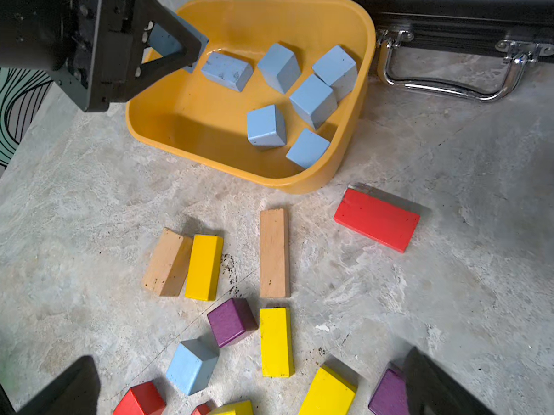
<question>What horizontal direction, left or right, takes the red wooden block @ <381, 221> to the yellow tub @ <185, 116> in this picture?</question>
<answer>left</answer>
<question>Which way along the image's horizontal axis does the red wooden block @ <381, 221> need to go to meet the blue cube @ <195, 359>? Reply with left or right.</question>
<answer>left</answer>
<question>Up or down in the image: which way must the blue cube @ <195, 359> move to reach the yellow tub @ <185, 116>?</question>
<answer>up</answer>
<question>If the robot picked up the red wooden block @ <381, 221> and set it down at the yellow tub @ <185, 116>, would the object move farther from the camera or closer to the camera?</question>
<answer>farther</answer>
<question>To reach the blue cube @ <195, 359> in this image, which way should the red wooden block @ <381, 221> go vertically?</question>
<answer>down</answer>
